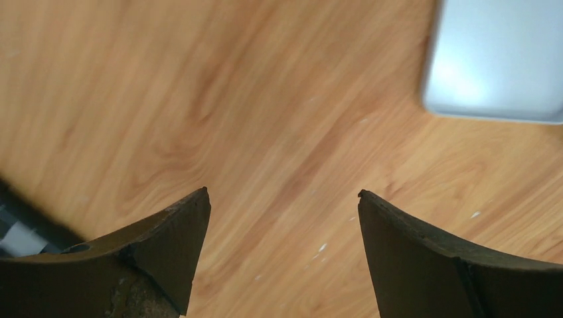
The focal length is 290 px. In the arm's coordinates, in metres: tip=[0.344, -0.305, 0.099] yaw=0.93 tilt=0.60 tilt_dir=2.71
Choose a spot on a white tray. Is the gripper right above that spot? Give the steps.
White tray: pixel (493, 76)
Spot straight below the gripper: (298, 154)
Gap right in the picture ≈ 0.127 m
Gap up in the picture ≈ 0.060 m
Picture right, in the arm's axes = (cos(yaw), sin(yaw)) = (cos(0.93), sin(0.93)) = (0.598, 0.802)
Picture up, in the arm's axes = (-sin(yaw), cos(yaw)) = (-0.802, 0.598)
Move = gap right × picture right + gap up × picture up = 0.127 × (0.598, 0.802) + 0.060 × (-0.802, 0.598) = (0.028, 0.138) m
Target = tip + move = (0.344, -0.305) + (0.028, 0.138) = (0.372, -0.167) m
Length of the move = √(0.028² + 0.138²) = 0.141 m
Lined up (within 0.02 m)? 0.141 ≥ 0.02, so no
